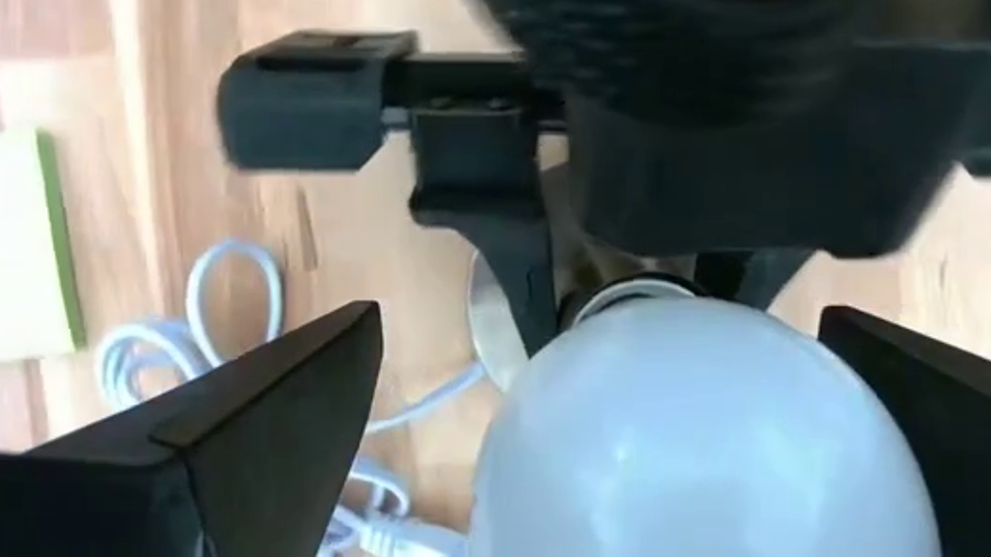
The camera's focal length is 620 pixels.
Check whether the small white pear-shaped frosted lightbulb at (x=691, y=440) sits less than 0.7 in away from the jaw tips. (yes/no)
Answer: no
